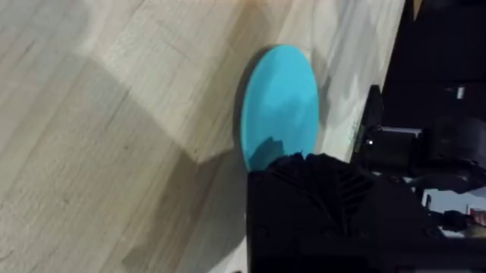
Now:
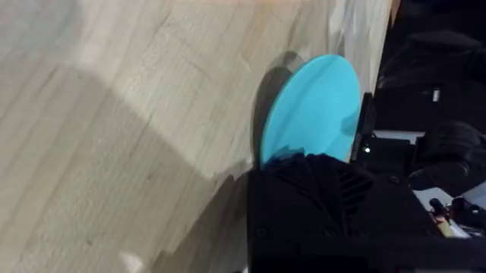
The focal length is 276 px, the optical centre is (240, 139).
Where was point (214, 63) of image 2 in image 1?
[194, 45]
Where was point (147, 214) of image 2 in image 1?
[124, 182]
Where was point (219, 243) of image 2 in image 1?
[201, 218]
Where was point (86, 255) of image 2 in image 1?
[64, 211]
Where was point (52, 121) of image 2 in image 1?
[29, 89]
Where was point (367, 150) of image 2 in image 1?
[371, 143]
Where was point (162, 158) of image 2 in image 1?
[139, 131]
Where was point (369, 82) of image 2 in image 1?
[377, 75]
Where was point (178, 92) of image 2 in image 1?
[155, 71]
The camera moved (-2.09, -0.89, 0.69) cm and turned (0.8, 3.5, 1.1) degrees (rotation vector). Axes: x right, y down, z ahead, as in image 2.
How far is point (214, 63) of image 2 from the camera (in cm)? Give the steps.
Match in image 1: (194, 45)
Lens distortion: small
With the camera's turn undone = (194, 45) rotated by (-0.8, -3.5, -1.1) degrees = (175, 49)
Parallax in x = 175 - 214 = -39 px
Pixels from centre = 175 - 240 = -65 px
Depth = (focal length × move right - pixels from centre × move ahead) / parallax = (276 × (-2.09) - (-65) × 0.69) / (-39) = (-576.84 - (-44.85)) / (-39) = -531.99 / (-39) = 13.6 cm
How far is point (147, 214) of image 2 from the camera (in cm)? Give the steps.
Match in image 1: (124, 182)
Lens distortion: small
With the camera's turn undone = (124, 182) rotated by (-0.8, -3.5, -1.1) degrees = (104, 190)
Parallax in x = 104 - 147 = -43 px
Pixels from centre = 104 - 240 = -136 px
Depth = (focal length × move right - pixels from centre × move ahead) / parallax = (276 × (-2.09) - (-136) × 0.69) / (-43) = (-576.84 - (-93.84)) / (-43) = -483 / (-43) = 11.2 cm
